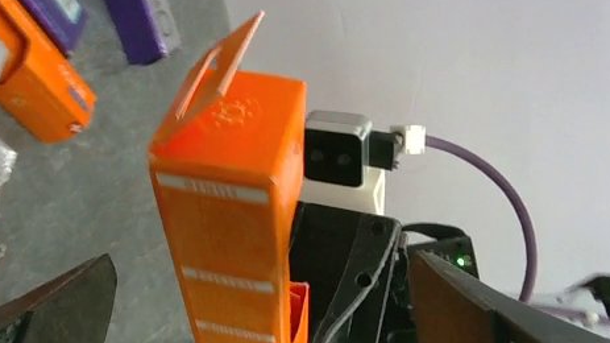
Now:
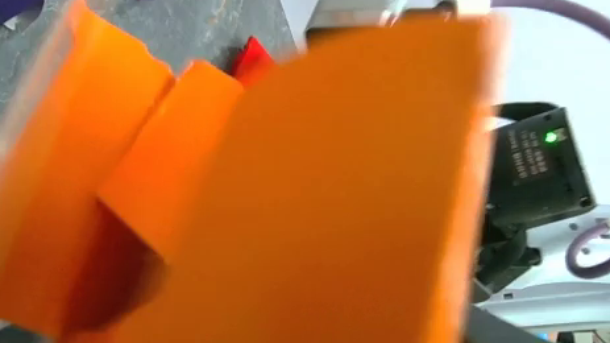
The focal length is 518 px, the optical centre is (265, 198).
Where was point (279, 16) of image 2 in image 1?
hidden
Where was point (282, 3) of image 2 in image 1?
hidden
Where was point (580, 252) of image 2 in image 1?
hidden
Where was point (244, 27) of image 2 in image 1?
hidden
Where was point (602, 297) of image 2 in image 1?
out of view
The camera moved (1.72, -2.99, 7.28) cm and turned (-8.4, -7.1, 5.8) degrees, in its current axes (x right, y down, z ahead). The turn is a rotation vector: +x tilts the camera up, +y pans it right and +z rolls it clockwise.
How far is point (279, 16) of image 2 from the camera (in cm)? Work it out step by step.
In image 1: hidden, so can't triangulate
Estimated depth ≈ 70.7 cm
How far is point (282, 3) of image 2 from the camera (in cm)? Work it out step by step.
In image 1: hidden, so can't triangulate
Estimated depth ≈ 74.5 cm
